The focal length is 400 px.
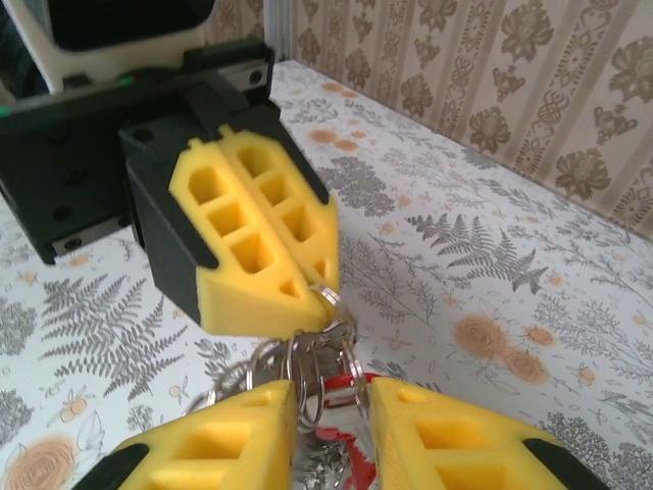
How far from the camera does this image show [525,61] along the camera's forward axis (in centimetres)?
51.5

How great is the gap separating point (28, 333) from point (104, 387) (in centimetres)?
9.1

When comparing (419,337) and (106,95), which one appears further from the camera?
(419,337)

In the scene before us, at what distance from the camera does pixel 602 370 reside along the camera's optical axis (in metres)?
0.335

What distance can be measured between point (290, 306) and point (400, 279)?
0.297 m

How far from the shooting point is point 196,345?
328 millimetres

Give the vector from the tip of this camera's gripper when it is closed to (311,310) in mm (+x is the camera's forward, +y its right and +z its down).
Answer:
(20, -6, -17)

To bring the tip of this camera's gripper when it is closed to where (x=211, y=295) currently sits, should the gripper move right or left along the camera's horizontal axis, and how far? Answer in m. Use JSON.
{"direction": "left", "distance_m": 0.033}

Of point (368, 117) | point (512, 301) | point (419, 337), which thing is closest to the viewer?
point (419, 337)

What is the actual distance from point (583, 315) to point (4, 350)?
504mm

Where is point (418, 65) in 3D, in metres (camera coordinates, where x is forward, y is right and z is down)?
(0.637, 0.144, -0.287)

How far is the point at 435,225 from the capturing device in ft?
1.506

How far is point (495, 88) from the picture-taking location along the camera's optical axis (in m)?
0.559

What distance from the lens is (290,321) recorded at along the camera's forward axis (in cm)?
11.6

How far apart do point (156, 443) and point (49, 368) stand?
1.024 ft

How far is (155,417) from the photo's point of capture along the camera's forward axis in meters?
0.284

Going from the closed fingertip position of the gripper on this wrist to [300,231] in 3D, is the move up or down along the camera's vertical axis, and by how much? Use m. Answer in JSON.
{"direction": "up", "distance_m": 0.040}

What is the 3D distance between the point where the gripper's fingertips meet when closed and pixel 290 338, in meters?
0.030

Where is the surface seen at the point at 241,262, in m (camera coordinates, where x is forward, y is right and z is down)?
(0.115, -0.025, 0.005)

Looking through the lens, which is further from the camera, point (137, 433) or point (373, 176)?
point (373, 176)

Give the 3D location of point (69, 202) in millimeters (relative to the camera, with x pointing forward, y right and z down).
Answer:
(124, -82, -13)

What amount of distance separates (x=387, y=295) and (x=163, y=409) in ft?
0.691

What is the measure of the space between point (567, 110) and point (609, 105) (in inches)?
1.81

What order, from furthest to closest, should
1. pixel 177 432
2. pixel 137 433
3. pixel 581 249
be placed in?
pixel 581 249
pixel 137 433
pixel 177 432

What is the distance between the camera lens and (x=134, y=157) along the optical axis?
0.107m

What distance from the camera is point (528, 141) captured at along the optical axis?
55.5 cm
